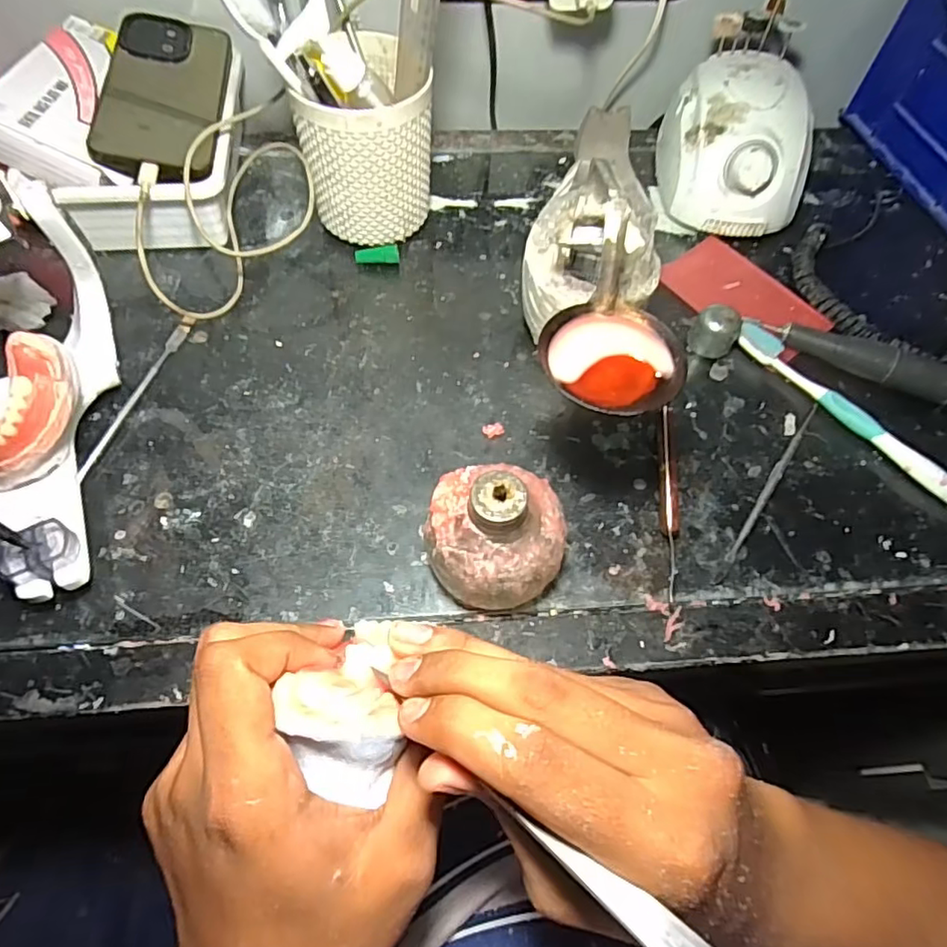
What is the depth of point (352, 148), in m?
0.402
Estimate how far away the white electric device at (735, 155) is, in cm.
48.8
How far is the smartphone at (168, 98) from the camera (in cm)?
44.0
